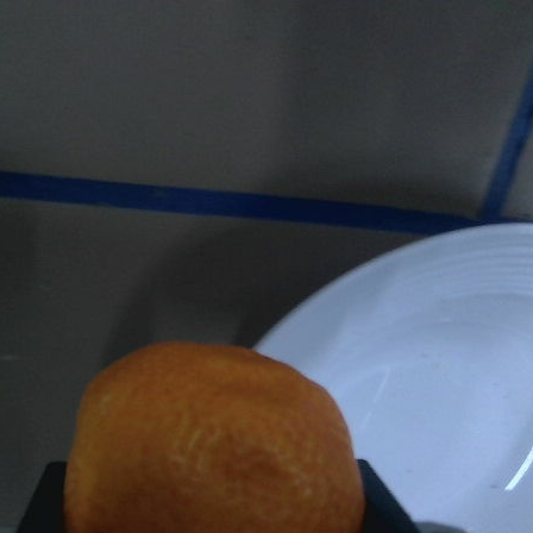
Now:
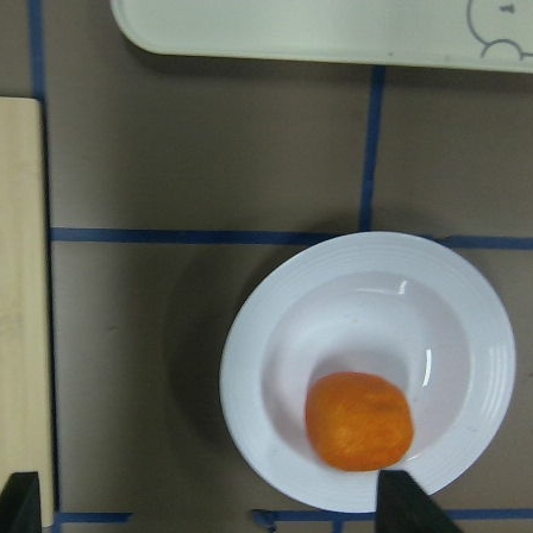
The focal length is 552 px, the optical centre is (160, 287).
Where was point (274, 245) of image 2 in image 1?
[327, 228]
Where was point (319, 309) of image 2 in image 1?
[392, 350]
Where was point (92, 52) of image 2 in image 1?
out of view
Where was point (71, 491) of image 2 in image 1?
out of view
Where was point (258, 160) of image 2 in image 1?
[323, 57]
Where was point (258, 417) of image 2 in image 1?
hidden
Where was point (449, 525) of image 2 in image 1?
on the gripper
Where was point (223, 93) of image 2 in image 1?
out of view
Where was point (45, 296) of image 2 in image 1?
out of view
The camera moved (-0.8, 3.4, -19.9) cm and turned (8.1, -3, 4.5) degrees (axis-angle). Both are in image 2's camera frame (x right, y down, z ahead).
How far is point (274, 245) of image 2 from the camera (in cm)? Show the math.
Match in image 1: (327, 228)
Lens distortion: small
With the camera's turn undone = (327, 228) rotated by (-8.1, 3, -4.5) degrees = (356, 292)
Parallax in x = 356 - 274 = 82 px
Pixels from centre = 356 - 160 = 196 px
Depth = (focal length * move right - pixels from centre * move ahead) / parallax = (552 * (-0.8) - 196 * (-19.9)) / 82 = (-441.6 - (-3900.4)) / 82 = 3458.8 / 82 = 42.2 cm
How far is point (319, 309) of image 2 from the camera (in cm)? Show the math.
Match in image 1: (392, 350)
Lens distortion: small
With the camera's turn undone = (392, 350) rotated by (-8.1, 3, -4.5) degrees = (441, 413)
Parallax in x = 441 - 319 = 122 px
Pixels from centre = 441 - 160 = 281 px
Depth = (focal length * move right - pixels from centre * move ahead) / parallax = (552 * (-0.8) - 281 * (-19.9)) / 122 = (-441.6 - (-5591.9)) / 122 = 5150.3 / 122 = 42.2 cm
